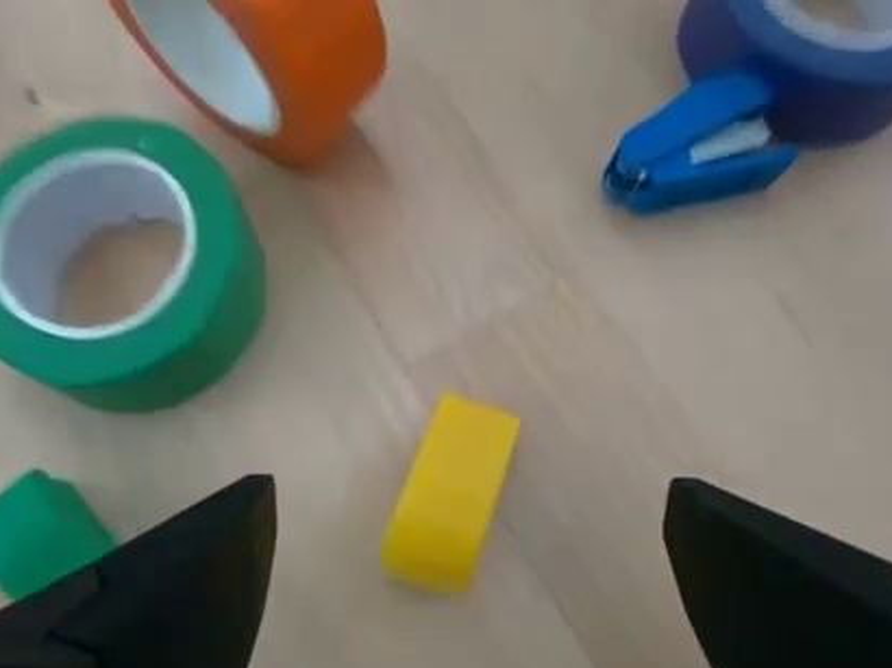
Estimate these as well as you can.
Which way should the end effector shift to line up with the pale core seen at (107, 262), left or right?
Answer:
Left
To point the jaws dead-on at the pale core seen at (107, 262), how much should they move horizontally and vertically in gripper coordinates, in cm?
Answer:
Left: 8.4 cm, up: 2.6 cm
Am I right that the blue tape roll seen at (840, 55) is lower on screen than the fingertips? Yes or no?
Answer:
No
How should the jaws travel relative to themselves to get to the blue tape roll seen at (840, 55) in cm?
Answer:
Right: 8.3 cm, up: 7.1 cm, forward: 7.4 cm
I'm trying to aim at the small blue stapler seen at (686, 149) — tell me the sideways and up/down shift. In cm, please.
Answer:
Right: 5.0 cm, up: 5.2 cm
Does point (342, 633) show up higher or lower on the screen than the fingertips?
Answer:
Lower
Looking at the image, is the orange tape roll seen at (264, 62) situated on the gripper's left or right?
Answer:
Left
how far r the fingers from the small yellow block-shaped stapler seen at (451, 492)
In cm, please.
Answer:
2.5 cm
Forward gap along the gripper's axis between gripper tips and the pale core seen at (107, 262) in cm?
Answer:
7.2 cm
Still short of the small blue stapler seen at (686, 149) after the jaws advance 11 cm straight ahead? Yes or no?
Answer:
No
